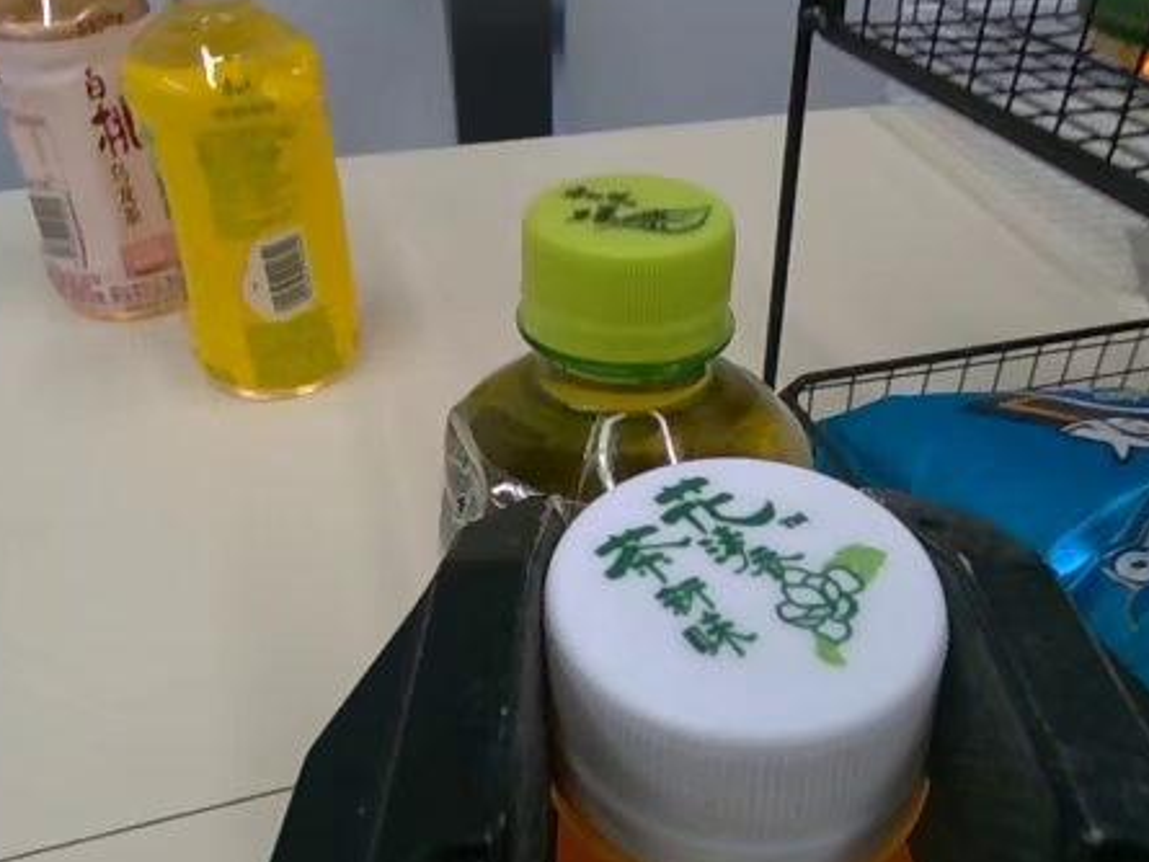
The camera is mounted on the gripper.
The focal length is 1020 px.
the green cap at x=626, y=285, width
Give it in m. Return JSON.
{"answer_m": 0.028}

What's the camera's distance to the green-capped bottle at x=618, y=393? Give it in m. Return JSON.
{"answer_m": 0.141}

Which sits in front relative to the camera, the green cap at x=626, y=285 or the yellow bottle at x=223, y=83? Return JSON.
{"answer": "green cap"}

What distance separates the amber plastic tea bottle at x=752, y=631 from the camera? Give it in m. Return JSON.
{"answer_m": 0.073}

